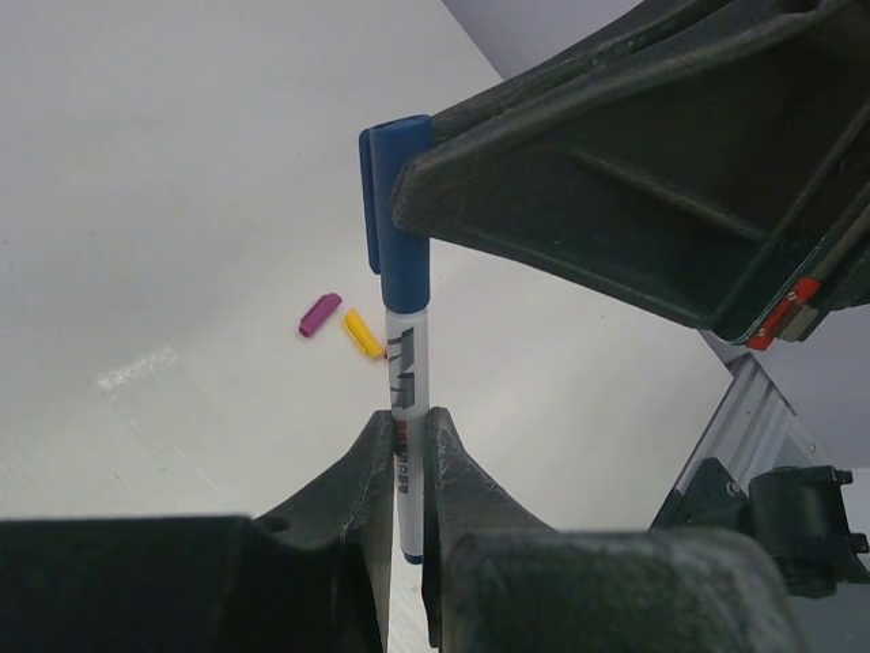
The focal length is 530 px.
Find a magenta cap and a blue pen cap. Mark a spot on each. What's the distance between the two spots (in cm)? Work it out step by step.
Magenta cap: pixel (324, 306), depth ~ 40.2 cm
Blue pen cap: pixel (388, 146), depth ~ 9.8 cm
Gap in the image plane ~ 8.1 cm
Depth gap = 40.2 - 9.8 = 30.4 cm
Total distance = sqrt(gap in the image plane**2 + depth gap**2) = sqrt(8.1**2 + 30.4**2) = 31.5 cm
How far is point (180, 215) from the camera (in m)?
0.382
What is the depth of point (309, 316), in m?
0.394
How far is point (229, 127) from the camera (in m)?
0.435
